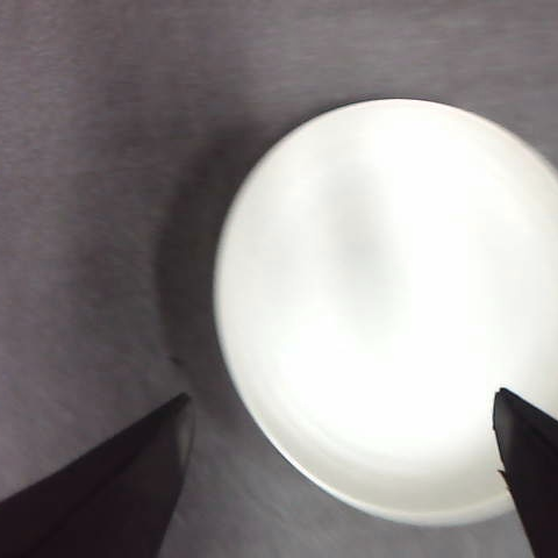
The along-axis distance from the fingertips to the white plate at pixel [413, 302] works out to 15.8 centimeters.
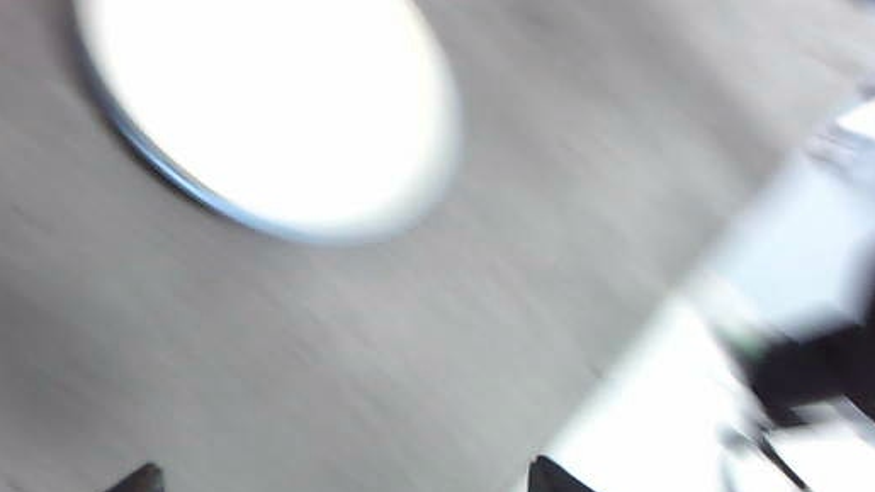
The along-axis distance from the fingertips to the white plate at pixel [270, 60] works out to 34.8 centimeters.
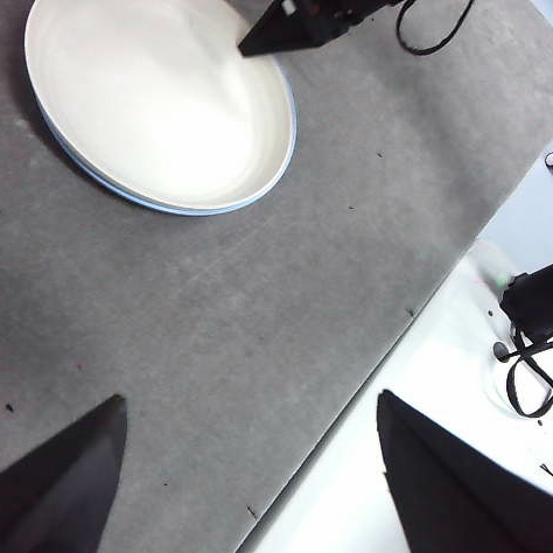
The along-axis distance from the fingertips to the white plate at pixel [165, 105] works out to 33.6 centimeters.
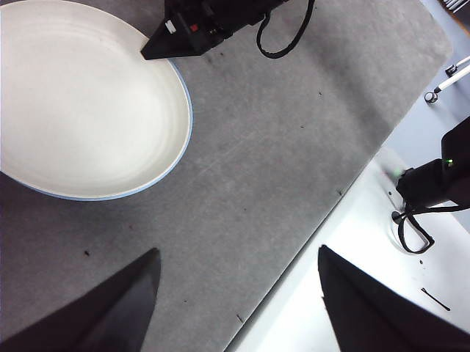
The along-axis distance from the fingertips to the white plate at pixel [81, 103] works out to 21.2 centimeters.
